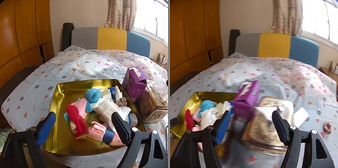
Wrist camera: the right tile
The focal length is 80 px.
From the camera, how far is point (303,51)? 28.8 in
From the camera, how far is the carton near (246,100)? 8.3 in
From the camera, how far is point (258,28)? 39.9 in
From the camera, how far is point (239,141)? 8.4 in
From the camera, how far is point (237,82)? 19.8 in
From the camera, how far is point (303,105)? 13.0 in
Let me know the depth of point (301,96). 14.1 in
